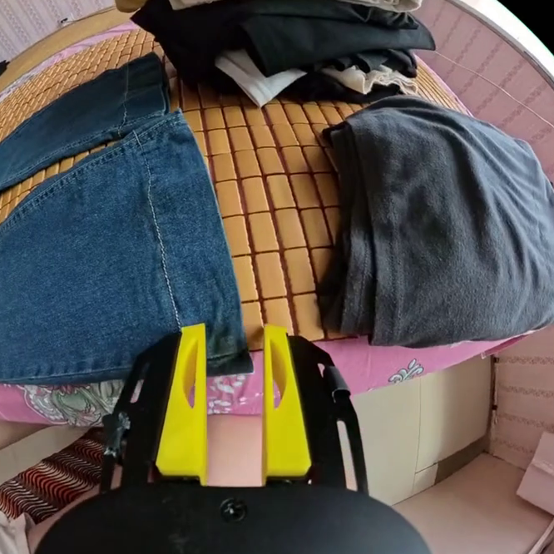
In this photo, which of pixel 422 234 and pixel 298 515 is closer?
pixel 298 515

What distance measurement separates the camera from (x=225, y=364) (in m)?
0.161

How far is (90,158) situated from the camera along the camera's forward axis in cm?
18.7

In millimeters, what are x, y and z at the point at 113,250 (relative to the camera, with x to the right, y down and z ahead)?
(-135, -28, 166)

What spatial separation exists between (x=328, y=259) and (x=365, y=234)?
38mm

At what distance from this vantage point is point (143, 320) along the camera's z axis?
6.12 inches

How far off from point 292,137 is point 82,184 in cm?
22.2

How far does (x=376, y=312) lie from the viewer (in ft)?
0.529

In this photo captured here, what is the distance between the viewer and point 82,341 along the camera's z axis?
5.63 inches

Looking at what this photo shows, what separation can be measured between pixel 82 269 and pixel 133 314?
0.221 ft

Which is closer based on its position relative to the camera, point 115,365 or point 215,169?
point 115,365

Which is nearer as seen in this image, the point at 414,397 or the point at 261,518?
the point at 261,518

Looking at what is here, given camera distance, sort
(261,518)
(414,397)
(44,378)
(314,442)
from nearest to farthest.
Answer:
(261,518) → (314,442) → (44,378) → (414,397)

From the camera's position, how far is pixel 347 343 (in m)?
0.187

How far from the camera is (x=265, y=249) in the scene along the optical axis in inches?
7.78

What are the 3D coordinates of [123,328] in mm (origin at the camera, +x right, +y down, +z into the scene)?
(-119, 36, 152)

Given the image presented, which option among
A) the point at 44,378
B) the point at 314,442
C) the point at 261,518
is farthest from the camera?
the point at 44,378

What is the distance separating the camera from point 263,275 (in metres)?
0.191

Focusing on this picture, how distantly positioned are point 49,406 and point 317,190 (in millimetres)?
351

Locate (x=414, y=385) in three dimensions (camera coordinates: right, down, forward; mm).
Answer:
(526, 364, 728)

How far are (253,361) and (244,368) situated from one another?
0.011 meters

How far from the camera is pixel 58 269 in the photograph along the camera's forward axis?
153 millimetres

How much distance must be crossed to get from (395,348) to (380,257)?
3.54 inches
